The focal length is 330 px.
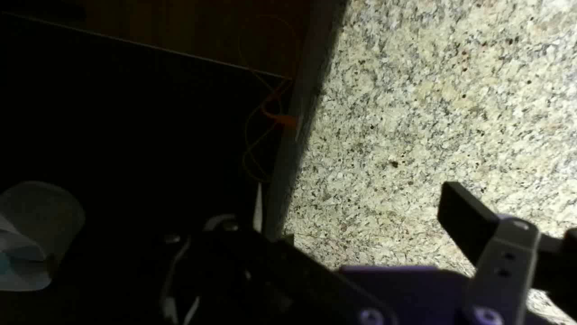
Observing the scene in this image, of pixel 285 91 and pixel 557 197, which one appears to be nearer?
pixel 557 197

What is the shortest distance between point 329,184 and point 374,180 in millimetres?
64

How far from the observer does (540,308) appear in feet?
2.264

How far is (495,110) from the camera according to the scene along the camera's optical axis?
16.49 inches

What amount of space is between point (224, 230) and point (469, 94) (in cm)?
39.9

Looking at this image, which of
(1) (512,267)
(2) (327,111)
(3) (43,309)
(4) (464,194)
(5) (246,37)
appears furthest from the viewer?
(3) (43,309)

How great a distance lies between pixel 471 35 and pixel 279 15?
3.034 feet

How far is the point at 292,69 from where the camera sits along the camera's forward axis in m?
1.277

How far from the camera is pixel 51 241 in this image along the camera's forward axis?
4.481 feet

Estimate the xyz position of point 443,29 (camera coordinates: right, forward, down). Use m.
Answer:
(0.172, 0.373, -0.151)

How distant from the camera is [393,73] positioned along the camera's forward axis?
39.9 cm

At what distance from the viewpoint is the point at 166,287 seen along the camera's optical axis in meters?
0.086

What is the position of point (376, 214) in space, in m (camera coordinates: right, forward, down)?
(0.130, 0.503, 0.077)

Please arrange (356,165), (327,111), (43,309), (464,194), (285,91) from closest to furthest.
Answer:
1. (464,194)
2. (327,111)
3. (356,165)
4. (285,91)
5. (43,309)

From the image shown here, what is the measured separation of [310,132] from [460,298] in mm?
371

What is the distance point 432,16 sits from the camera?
1.202ft

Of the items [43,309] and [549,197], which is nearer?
[549,197]

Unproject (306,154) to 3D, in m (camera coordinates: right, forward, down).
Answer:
(0.022, 0.454, -0.013)

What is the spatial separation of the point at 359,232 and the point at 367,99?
217 millimetres

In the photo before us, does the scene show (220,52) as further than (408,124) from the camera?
Yes

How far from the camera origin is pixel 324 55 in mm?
402

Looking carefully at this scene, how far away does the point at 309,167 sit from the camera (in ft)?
1.519

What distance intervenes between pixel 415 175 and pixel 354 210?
102mm
